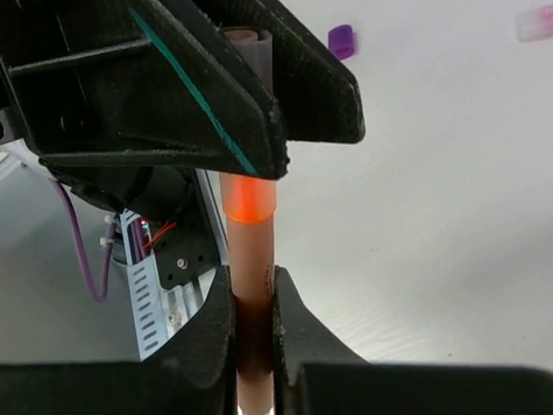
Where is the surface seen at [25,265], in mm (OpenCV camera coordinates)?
(-346, 79, 611)

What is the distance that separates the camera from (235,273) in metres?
0.110

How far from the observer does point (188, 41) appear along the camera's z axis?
75 mm

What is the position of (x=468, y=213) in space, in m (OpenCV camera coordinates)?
(0.143, 0.005, 0.342)

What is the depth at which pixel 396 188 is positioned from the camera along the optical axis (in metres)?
0.379

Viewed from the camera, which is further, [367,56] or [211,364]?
[367,56]

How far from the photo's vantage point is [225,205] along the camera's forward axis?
0.102 meters

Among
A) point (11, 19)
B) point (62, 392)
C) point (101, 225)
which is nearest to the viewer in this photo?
point (62, 392)

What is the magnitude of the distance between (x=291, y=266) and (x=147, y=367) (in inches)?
14.57

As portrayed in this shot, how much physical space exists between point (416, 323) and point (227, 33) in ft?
0.971

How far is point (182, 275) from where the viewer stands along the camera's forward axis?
44.7cm

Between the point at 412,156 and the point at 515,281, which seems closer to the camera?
the point at 515,281

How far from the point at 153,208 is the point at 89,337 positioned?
17.2cm

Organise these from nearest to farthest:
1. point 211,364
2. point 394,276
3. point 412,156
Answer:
point 211,364 < point 394,276 < point 412,156

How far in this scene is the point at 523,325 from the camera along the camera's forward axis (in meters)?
0.298

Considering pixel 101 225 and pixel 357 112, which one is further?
pixel 101 225

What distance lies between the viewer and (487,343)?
0.304 m

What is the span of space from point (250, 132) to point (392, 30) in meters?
0.416

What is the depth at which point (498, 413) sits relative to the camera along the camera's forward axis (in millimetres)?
32

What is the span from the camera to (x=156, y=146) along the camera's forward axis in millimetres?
95

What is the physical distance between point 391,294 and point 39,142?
11.40 inches

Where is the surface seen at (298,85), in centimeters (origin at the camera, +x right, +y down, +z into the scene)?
(0.4, -2.3, 8.7)

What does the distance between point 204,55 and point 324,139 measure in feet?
0.094
